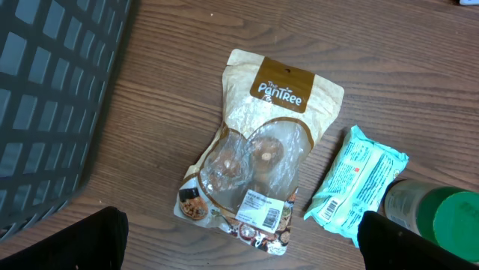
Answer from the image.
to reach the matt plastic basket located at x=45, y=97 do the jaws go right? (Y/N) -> N
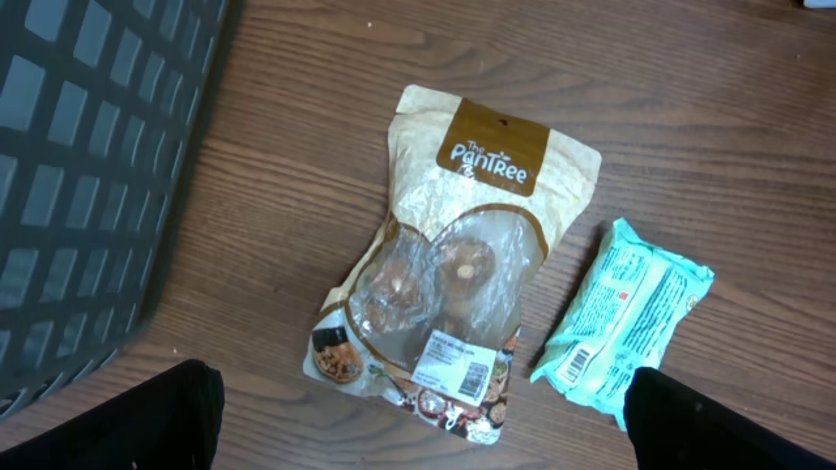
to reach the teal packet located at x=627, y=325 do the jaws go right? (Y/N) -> Y
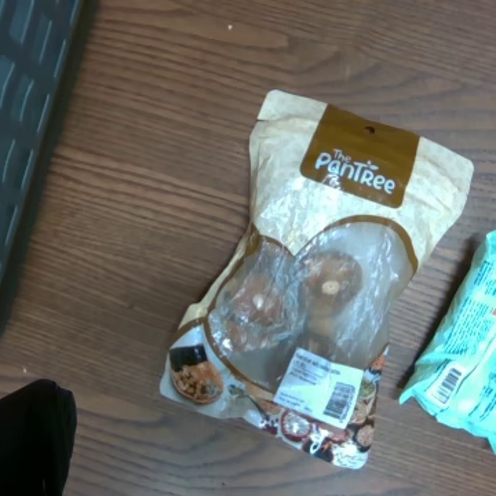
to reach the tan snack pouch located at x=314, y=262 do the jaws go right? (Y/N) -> Y
